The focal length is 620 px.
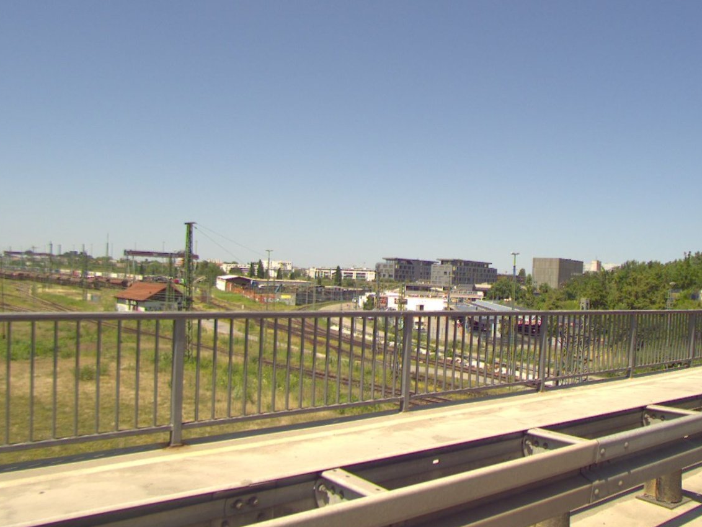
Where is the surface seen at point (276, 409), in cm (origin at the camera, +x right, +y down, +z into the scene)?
(-519, 994, 4341)

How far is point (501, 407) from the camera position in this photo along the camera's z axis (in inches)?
1931

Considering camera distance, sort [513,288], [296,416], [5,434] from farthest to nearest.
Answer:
1. [513,288]
2. [296,416]
3. [5,434]

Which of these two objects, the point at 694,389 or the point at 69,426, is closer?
the point at 694,389

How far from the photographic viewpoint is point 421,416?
129ft

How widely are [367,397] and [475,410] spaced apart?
8415 millimetres

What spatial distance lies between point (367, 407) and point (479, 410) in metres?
8.92

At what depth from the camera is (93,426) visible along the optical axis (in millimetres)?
37591

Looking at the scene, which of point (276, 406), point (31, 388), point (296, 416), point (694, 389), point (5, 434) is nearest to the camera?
point (694, 389)

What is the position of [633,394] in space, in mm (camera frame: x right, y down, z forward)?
(3599, 1597, 7559)

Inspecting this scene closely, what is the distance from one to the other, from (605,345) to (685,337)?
2.88 meters

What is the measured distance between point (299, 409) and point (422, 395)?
45.8 ft

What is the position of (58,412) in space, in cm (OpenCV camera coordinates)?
(-1913, 944, 4134)

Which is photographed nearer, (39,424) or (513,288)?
(39,424)

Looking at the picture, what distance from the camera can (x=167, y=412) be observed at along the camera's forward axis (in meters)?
42.1

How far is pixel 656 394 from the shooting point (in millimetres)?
7561

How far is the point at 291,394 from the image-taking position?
48.5m

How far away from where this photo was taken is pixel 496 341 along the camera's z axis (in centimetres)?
697

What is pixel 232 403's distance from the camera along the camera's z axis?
44.9 m

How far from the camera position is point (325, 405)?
44922 millimetres

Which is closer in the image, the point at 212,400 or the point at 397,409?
the point at 397,409

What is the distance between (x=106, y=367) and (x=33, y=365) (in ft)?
28.8

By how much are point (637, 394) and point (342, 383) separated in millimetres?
51204
